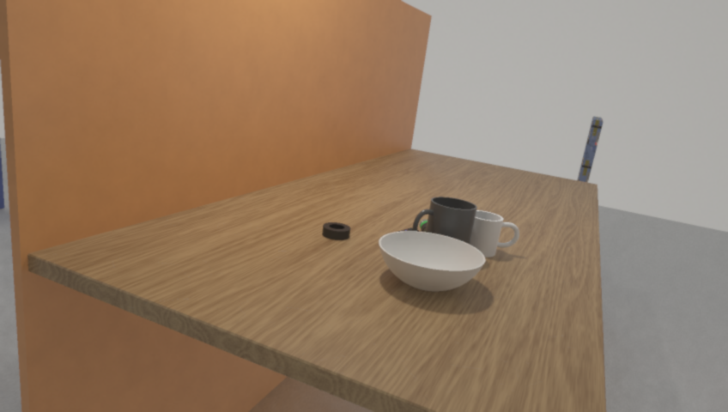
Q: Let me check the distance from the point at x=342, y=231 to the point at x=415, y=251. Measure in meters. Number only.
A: 0.160
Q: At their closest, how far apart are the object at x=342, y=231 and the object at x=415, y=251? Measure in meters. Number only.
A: 0.131
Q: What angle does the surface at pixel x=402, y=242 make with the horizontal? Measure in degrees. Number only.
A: 63
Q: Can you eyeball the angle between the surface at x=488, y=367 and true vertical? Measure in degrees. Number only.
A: 90
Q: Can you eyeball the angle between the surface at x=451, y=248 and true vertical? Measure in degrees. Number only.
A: 26
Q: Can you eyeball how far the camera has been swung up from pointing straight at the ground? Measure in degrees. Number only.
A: 75
